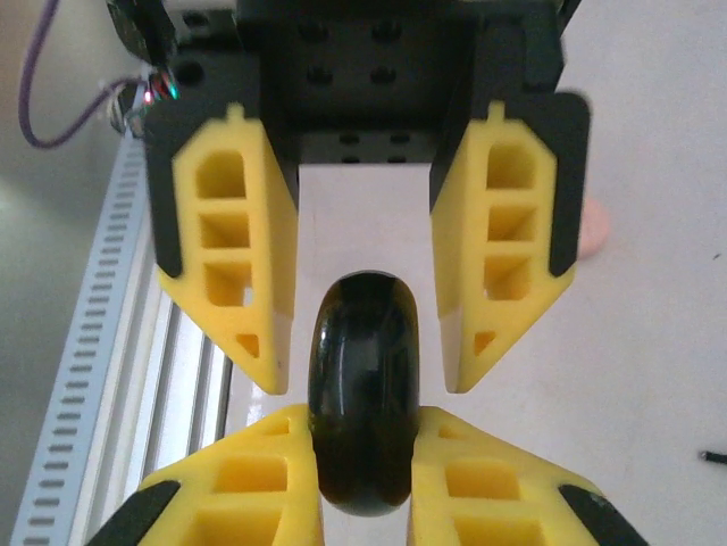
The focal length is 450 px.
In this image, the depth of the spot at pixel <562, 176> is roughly 9.3cm.
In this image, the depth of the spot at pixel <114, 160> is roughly 40.9cm.
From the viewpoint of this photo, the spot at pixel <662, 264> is 31.2cm away.
